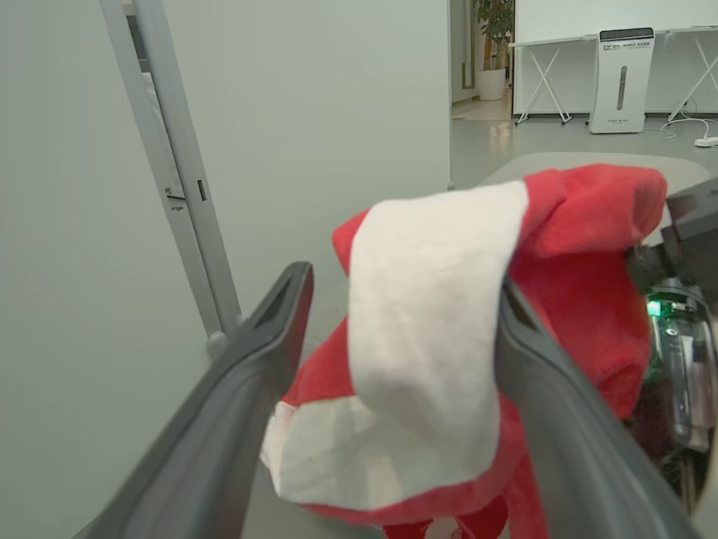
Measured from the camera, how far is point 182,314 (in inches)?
27.04

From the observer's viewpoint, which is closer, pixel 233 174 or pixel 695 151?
pixel 233 174

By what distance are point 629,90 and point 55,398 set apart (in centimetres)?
352.2

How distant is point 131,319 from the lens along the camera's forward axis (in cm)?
62.0

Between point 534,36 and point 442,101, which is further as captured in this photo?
point 534,36

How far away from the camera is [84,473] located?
60.0 cm

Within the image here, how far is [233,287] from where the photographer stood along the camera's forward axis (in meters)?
0.763

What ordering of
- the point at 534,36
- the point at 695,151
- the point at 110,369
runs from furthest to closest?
1. the point at 534,36
2. the point at 695,151
3. the point at 110,369

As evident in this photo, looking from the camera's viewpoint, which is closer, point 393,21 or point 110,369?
point 110,369

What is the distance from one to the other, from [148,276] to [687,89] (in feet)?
12.672

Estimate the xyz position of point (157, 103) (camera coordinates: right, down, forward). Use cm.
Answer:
(-29.2, -24.1, 60.0)

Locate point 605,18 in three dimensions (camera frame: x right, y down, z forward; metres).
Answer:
(1.872, -1.915, 2.907)

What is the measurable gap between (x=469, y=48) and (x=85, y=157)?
474.9 centimetres

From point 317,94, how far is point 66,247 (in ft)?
1.755

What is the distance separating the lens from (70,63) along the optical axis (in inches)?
19.54

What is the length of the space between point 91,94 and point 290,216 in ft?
1.295

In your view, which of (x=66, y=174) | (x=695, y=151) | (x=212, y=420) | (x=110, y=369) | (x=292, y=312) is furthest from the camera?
(x=695, y=151)

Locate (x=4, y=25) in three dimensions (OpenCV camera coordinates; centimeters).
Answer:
(-38.8, -26.6, 43.8)

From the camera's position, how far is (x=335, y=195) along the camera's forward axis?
3.105 feet

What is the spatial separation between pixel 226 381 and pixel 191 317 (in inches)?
26.90

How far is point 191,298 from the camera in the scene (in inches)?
27.36

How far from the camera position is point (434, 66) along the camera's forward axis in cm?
121.7

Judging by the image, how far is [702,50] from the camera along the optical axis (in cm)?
271.6
